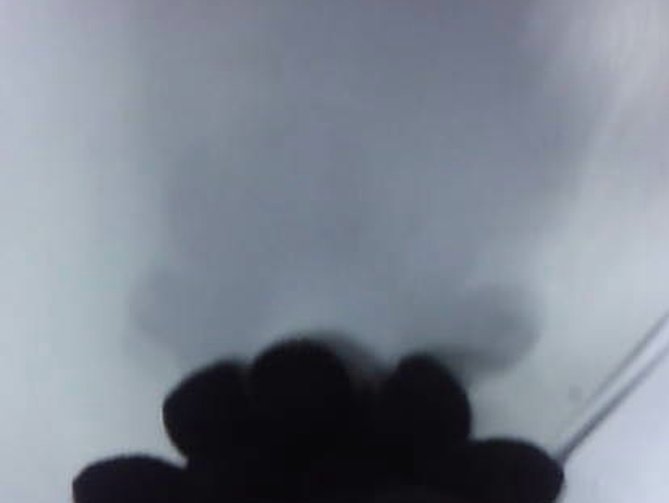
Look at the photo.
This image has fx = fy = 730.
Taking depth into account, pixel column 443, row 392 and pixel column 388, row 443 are sixteen millimetres apart.
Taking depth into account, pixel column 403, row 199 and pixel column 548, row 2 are thirty-nine millimetres apart.
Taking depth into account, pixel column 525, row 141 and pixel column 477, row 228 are eighteen millimetres apart.
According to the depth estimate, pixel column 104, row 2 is one hundred twenty-eight millimetres from the camera.
